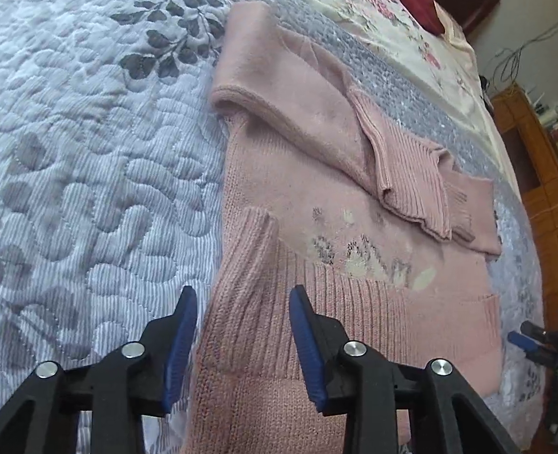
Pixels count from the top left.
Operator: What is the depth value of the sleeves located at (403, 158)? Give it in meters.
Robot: Around 0.340 m
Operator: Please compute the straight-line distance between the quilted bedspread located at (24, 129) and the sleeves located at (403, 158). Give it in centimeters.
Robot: Around 37.2 cm
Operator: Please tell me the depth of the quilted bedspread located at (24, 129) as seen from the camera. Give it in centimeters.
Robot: Around 11.1 cm
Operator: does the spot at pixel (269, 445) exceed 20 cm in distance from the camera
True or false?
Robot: False
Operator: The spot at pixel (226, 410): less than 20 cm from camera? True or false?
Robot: True
